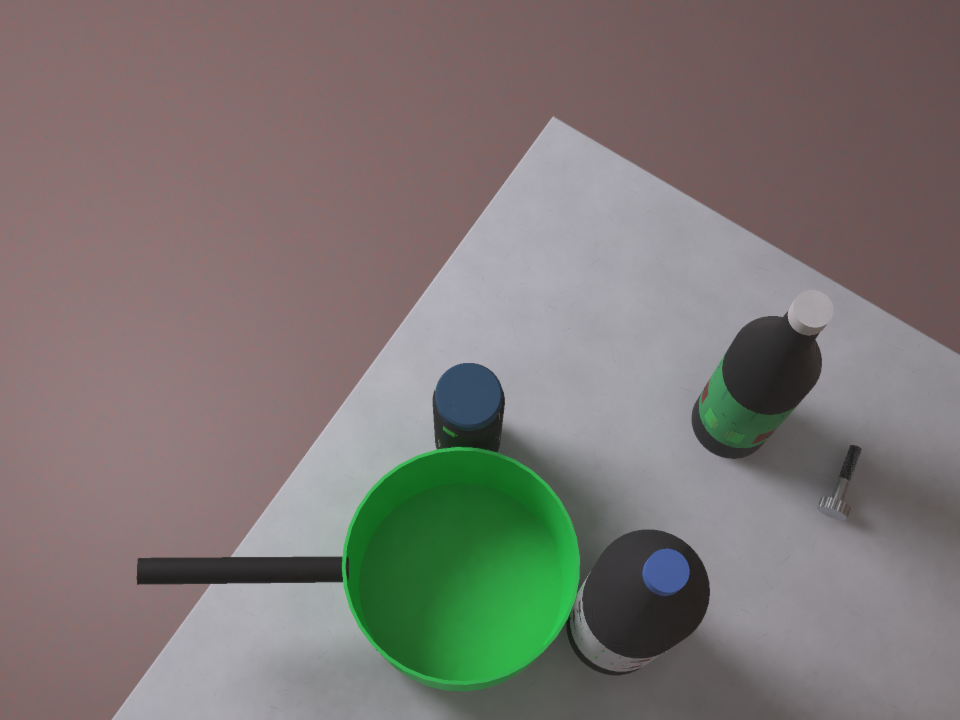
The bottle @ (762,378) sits 1.017 m from the camera.
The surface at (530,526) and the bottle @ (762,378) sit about 0.281 m from each other.
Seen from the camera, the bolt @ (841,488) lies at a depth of 1.178 m.
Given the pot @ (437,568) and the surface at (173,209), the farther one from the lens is the surface at (173,209).
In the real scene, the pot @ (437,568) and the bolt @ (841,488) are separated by 0.386 m, point to point.
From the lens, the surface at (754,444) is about 1.161 m away.
